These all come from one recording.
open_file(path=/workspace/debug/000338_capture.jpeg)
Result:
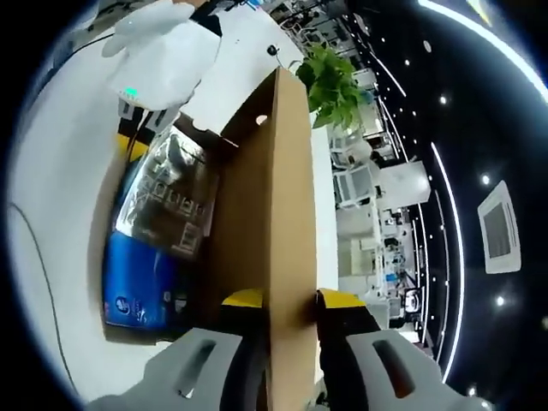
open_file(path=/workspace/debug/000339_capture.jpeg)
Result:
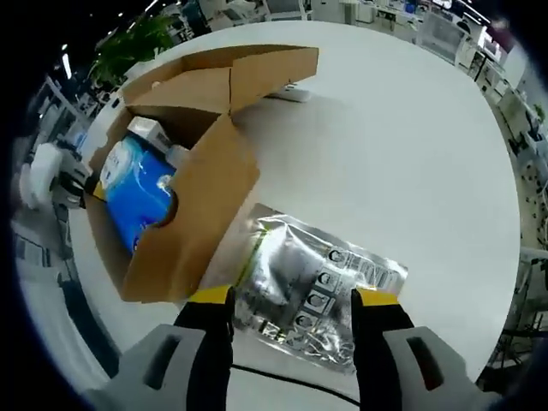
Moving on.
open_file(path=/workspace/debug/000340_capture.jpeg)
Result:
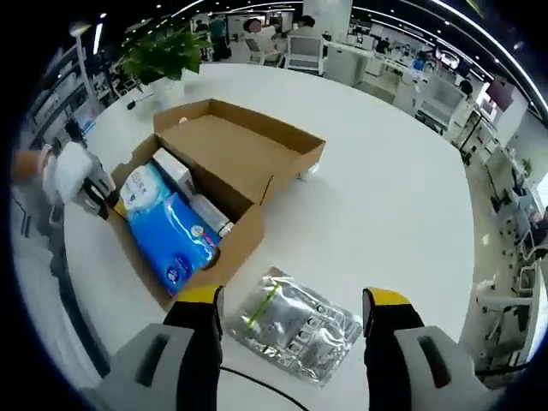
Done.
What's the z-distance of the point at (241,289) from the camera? I'd estimate 22.5 centimetres.
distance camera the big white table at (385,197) 32.0 centimetres, roughly.
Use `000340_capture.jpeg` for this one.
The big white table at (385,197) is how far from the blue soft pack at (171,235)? Roughly 36.8 centimetres in a straight line.
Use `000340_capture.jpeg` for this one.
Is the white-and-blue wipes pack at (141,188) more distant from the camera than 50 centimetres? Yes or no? No.
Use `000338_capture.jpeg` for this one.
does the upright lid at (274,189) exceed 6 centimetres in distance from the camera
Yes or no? Yes.
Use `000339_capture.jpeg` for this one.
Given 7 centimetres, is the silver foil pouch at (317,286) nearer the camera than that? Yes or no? No.
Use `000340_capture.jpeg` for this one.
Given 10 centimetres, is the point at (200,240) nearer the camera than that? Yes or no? No.
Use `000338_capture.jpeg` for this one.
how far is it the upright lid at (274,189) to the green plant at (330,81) They're about 57.5 centimetres apart.
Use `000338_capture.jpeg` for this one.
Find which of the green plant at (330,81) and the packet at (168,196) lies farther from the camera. The green plant sits farther back.
